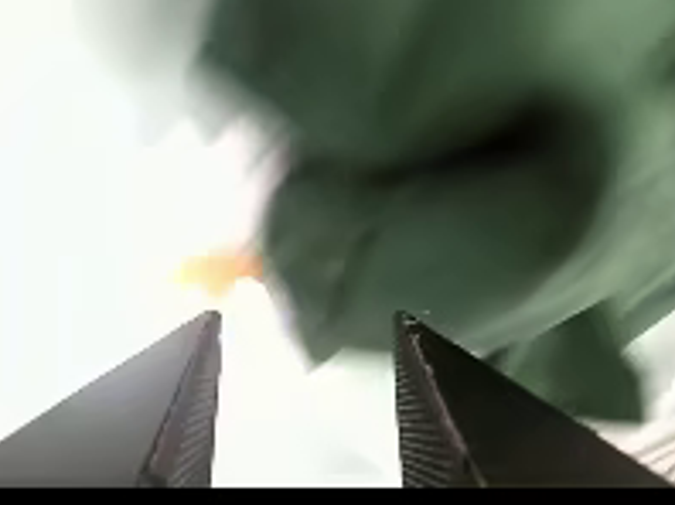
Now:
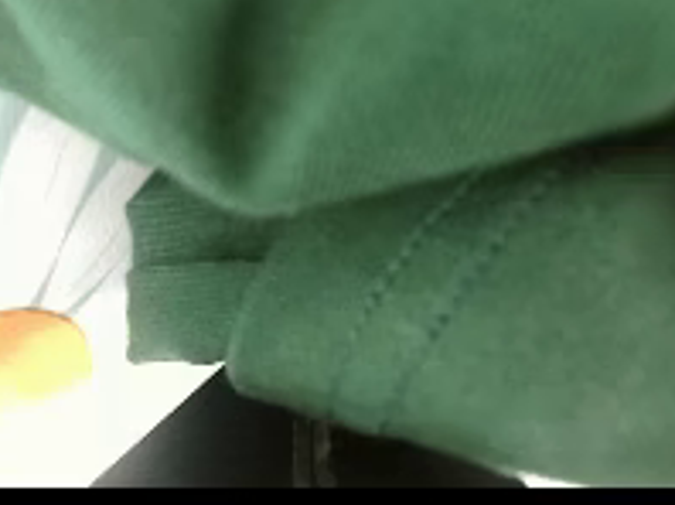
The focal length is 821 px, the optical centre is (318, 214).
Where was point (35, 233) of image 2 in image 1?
[238, 223]
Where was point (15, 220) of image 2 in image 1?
[232, 212]
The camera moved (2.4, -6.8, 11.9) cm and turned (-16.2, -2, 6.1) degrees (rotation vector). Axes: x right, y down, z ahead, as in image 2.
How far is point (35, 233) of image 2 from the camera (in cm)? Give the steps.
Match in image 1: (238, 223)
Lens distortion: small
Corrected for the turn = (238, 223) rotated by (16.2, 2, -6.1) degrees = (253, -7)
Disparity in y = -7 - 233 = -240 px
Pixels from centre = -7 - 214 = -221 px
Depth = (focal length * move down - pixels from centre * move ahead) / disparity = (821 * (-6.8) - (-221) * 11.9) / (-240) = (-5582.8 - (-2629.9)) / (-240) = -2952.9 / (-240) = 12.3 cm
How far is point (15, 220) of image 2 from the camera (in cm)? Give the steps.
Match in image 1: (232, 212)
Lens distortion: small
Corrected for the turn = (232, 212) rotated by (16.2, 2, -6.1) degrees = (246, -18)
Disparity in y = -18 - 220 = -238 px
Pixels from centre = -18 - 214 = -232 px
Depth = (focal length * move down - pixels from centre * move ahead) / disparity = (821 * (-6.8) - (-232) * 11.9) / (-238) = (-5582.8 - (-2760.8)) / (-238) = -2822 / (-238) = 11.9 cm
